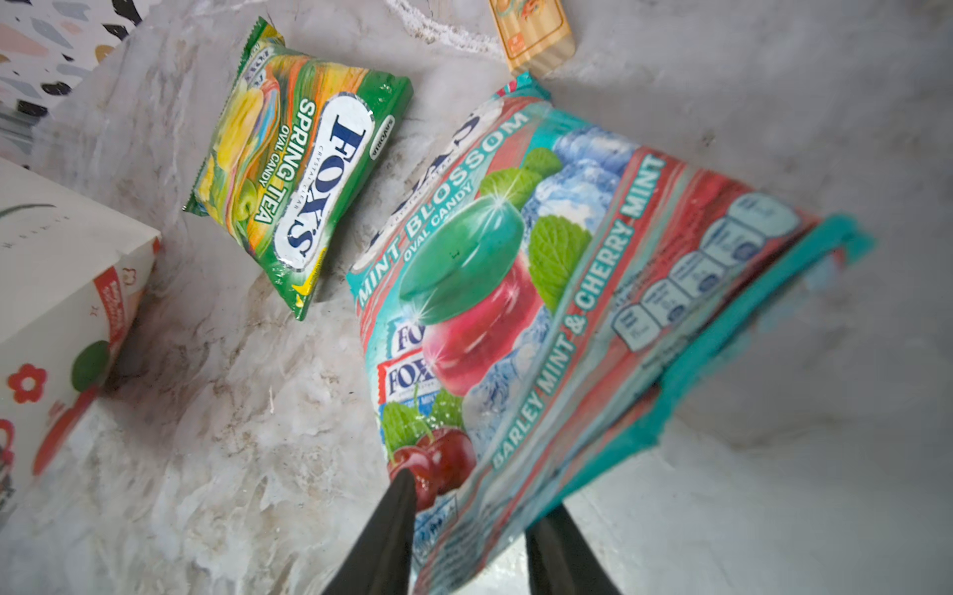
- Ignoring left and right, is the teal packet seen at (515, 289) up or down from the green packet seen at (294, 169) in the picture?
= down
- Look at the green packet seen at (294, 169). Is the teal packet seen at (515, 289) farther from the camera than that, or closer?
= closer
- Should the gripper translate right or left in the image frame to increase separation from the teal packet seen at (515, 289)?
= left
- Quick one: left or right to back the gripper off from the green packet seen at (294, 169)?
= right
